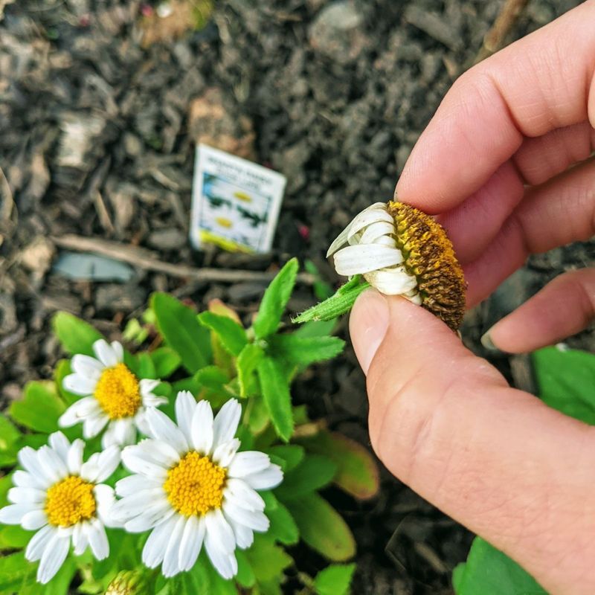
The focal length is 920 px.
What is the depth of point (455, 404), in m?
0.290
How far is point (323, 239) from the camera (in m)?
0.502
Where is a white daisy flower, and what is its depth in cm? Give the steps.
Pixel: (195, 488)
Edge pixels: (187, 570), (199, 401)
Apparent size = √((199 − 187)² + (570 − 401)²) = 169 px
Real size ≈ 6.3 cm
Distance from the camera = focal length × real size ÷ apparent size = 920 × 6.3 ÷ 169 = 34.3 cm
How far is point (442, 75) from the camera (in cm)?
51.7
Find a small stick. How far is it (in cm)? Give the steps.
Pixel: (159, 265)
Edge pixels: (50, 238), (313, 282)
Apparent size = √((313 − 50)² + (282 − 238)²) = 267 px
Real size ≈ 14.5 cm
Distance from the camera = focal length × real size ÷ apparent size = 920 × 14.5 ÷ 267 = 50.0 cm
